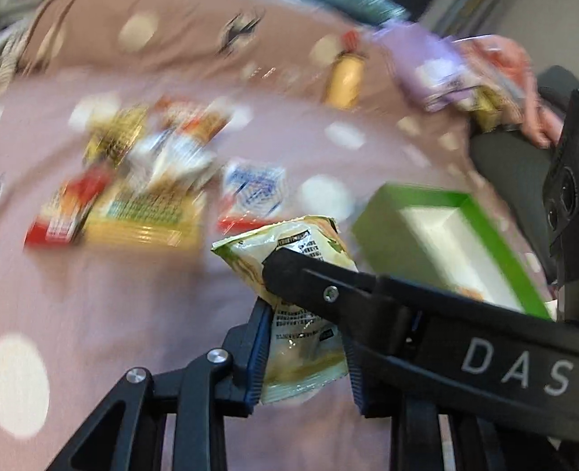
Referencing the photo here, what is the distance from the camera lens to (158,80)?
354 mm

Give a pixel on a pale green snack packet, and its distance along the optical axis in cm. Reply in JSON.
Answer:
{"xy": [297, 346], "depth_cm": 10.0}

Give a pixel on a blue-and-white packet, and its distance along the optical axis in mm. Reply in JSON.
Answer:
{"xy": [252, 192], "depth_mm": 258}

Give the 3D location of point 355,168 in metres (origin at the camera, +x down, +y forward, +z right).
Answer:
(-0.097, 0.381, 0.094)

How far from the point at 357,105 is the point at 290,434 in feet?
2.092

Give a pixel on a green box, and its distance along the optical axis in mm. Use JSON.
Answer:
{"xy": [424, 195], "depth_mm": 290}

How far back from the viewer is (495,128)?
2.288 feet

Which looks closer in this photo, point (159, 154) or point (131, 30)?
point (159, 154)

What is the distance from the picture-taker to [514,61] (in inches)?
21.03

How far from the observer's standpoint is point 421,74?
0.516 meters

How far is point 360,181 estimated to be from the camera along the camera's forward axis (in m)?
0.362

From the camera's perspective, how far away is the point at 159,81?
1.153ft

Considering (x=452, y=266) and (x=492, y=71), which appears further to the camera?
(x=492, y=71)

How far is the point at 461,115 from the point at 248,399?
93.3 cm

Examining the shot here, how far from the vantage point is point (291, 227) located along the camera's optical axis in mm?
118

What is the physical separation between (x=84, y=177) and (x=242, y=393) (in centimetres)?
21.6

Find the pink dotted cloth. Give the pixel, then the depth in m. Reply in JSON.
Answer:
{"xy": [86, 324], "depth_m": 0.140}

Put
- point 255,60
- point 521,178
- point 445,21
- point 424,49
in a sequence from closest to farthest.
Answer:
point 255,60 → point 424,49 → point 521,178 → point 445,21

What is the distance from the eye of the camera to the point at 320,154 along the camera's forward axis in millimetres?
370

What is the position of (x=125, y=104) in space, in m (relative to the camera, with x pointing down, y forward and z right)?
(-0.170, 0.286, -0.219)

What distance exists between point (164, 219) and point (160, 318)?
76 mm
